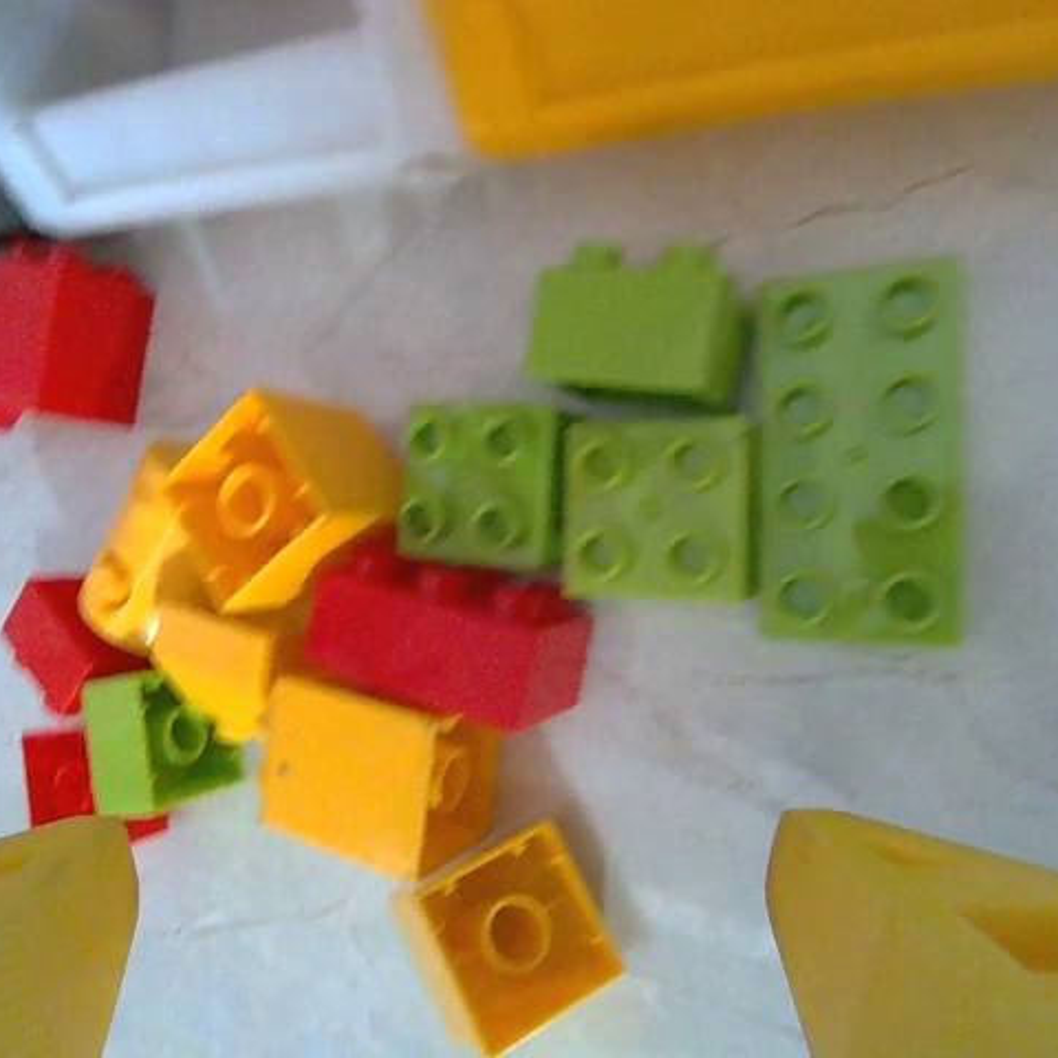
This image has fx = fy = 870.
Input: Tell me how wide the yellow brick seen at column 384, row 783 is.
Output: 1.2 in.
Input: How far is the yellow brick seen at column 384, row 783 from me, looking through this camera?
Output: 6.4 in.
Input: Give an estimate of the overall length of the yellow brick seen at column 384, row 783.
Output: 1.9 in.
Input: What's the z-distance of the lime green brick seen at column 858, row 347 from the camera?
Output: 5.6 in.
Input: Give the true size of the lime green brick seen at column 858, row 347 along its longest axis.
Output: 2.4 in.
Input: Please give distance of the lime green brick seen at column 858, row 347 from the yellow-orange lego seen at column 512, row 948.
Output: 4.9 in.
